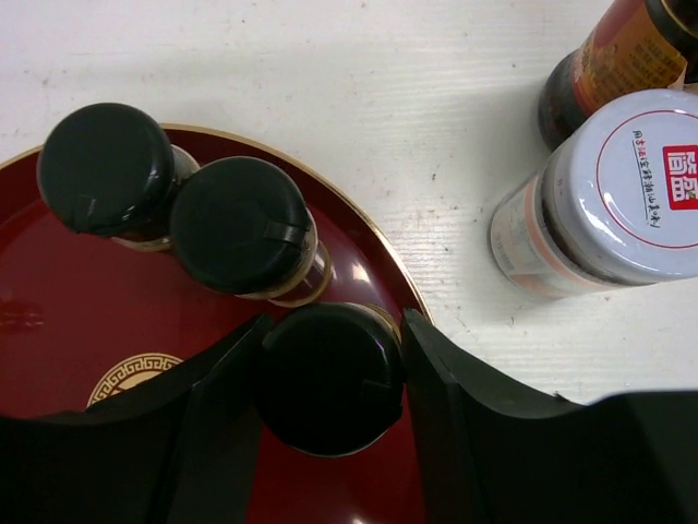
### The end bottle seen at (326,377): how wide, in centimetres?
4.0 cm

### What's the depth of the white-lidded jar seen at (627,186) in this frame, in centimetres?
13.2 cm

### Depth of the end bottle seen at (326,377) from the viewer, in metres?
0.112 m

